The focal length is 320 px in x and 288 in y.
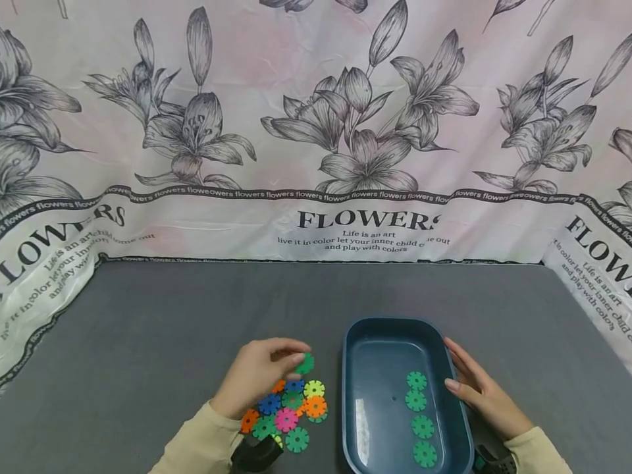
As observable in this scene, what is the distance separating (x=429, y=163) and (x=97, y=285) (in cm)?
68.7

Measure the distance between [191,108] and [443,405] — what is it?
2.037ft

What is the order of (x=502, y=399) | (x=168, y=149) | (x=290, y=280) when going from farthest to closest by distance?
(x=290, y=280)
(x=168, y=149)
(x=502, y=399)

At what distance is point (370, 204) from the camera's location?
621mm

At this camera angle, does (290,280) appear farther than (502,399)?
Yes

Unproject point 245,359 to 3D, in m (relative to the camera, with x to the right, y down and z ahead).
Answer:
(-0.085, 0.167, 0.403)

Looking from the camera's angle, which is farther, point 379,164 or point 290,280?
point 290,280

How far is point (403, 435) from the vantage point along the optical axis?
448mm

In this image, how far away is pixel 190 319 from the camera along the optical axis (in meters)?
0.596

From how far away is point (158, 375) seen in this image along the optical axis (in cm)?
52.7

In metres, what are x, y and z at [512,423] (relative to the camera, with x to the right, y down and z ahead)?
(0.257, 0.269, 0.394)

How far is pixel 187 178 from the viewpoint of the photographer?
1.918ft

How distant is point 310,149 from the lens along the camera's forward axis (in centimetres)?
54.3

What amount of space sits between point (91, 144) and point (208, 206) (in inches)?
7.69

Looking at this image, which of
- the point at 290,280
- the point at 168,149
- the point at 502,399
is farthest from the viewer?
the point at 290,280

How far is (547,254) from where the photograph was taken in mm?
704

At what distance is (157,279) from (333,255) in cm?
36.1

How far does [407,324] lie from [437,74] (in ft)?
1.444

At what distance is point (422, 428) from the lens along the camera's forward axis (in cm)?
45.2

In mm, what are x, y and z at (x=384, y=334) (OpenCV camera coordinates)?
(118, 183, 534)

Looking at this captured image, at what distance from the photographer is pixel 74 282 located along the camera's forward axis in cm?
64.2

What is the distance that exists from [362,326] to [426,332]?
112 mm

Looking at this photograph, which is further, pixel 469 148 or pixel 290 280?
pixel 290 280
